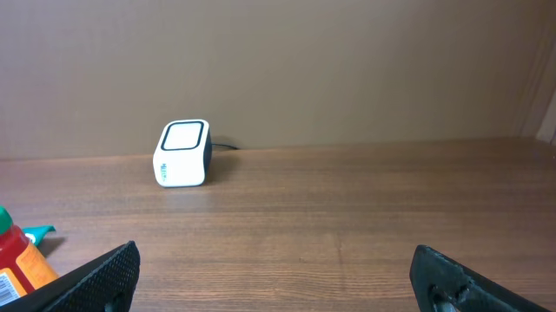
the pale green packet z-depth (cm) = 37.5
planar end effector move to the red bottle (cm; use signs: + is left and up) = 17.6, -8.8
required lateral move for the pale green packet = left
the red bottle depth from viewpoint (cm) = 19.8
